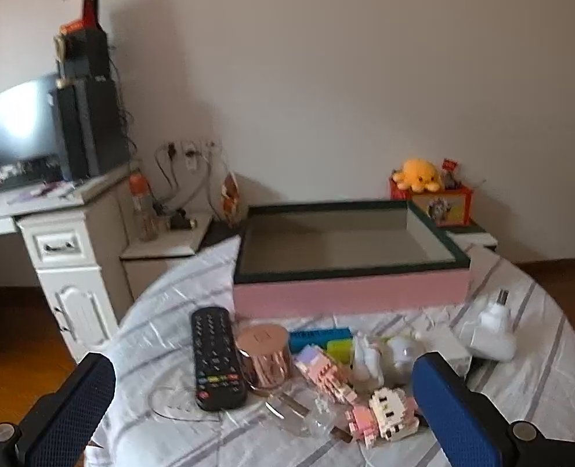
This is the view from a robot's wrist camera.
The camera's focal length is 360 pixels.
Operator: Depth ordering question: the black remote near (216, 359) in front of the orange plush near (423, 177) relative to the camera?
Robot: yes
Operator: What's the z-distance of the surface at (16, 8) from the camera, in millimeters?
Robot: It's 1127 mm away.
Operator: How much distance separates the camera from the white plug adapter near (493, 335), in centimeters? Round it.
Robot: Somewhere near 28 cm.
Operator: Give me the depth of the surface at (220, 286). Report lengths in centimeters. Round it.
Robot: Depth: 46 cm.
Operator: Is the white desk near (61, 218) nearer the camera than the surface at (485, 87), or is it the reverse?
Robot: Should be the white desk near (61, 218).
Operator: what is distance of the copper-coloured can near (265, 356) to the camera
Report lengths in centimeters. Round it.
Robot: 28 cm.
